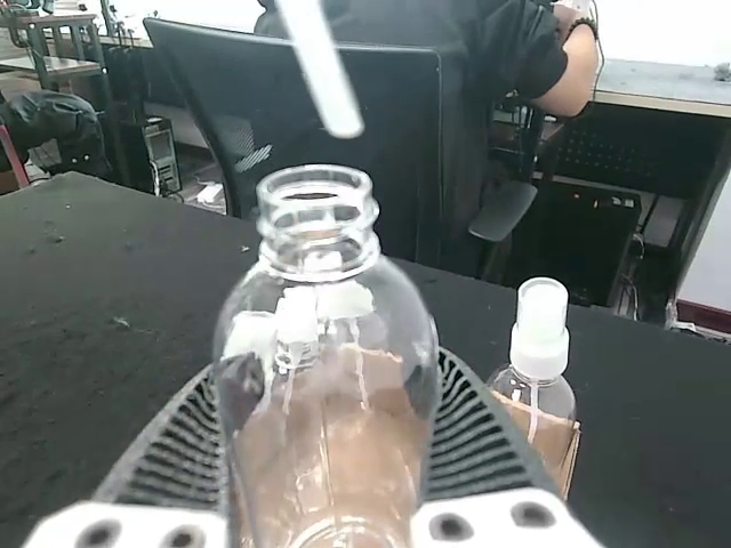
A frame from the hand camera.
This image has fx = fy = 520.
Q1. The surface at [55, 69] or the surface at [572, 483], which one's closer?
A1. the surface at [572, 483]

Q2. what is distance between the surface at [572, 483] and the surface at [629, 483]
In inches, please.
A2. 1.3 inches

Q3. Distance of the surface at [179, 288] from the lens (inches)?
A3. 16.9 inches

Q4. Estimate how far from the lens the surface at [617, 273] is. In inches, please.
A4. 57.5 inches

